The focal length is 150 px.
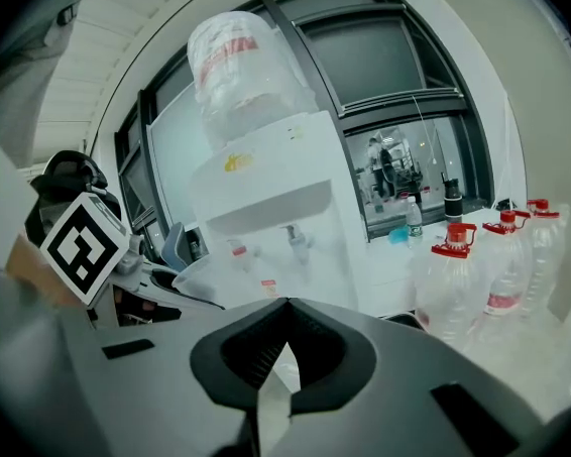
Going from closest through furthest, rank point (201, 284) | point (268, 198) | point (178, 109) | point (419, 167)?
point (201, 284)
point (268, 198)
point (419, 167)
point (178, 109)

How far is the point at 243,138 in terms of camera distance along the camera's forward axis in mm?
209

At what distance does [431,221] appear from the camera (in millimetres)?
665

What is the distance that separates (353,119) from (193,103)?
4.199 feet

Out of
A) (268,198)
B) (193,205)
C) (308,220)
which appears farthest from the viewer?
(193,205)

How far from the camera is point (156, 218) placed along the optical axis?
1338 millimetres

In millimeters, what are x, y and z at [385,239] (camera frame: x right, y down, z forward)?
(542, 61, 729)

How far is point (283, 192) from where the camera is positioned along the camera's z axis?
211 mm

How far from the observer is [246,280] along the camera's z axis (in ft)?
1.062

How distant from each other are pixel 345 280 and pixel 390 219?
829 mm

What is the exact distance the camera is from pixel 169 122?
1081 mm

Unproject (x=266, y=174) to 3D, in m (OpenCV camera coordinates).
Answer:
(-0.027, -0.078, 0.212)

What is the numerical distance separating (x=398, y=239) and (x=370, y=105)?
0.711 meters

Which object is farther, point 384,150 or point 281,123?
point 384,150

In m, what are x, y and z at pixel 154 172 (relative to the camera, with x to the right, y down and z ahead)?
(-1.372, -0.585, 1.266)

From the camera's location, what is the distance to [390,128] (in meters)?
0.724

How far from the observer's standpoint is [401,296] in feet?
1.630

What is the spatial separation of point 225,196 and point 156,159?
5.698 ft

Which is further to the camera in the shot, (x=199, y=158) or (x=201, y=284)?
(x=199, y=158)

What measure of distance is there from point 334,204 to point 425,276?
1.882ft

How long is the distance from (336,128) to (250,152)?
70.5 centimetres

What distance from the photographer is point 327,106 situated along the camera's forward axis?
2.164ft

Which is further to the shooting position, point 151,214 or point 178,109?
point 151,214
